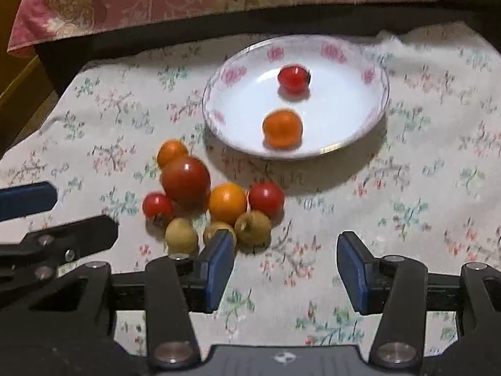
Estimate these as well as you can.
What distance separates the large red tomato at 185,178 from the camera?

0.308 metres

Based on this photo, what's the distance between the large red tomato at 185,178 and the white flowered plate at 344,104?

0.175 metres

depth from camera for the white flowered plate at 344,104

0.381 metres

